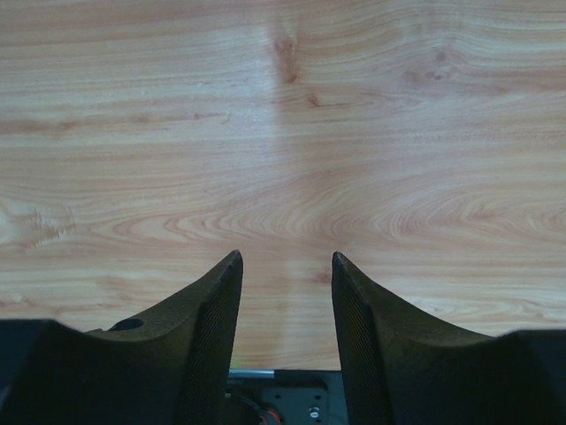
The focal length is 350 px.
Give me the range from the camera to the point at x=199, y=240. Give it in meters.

Maybe 0.273 m.

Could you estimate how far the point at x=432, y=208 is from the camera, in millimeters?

I'd estimate 247 mm.

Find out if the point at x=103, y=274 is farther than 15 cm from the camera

Yes.

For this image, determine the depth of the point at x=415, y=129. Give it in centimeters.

Around 22.1 cm.

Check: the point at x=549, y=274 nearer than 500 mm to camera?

Yes.

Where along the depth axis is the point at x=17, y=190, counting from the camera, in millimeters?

About 260 mm.

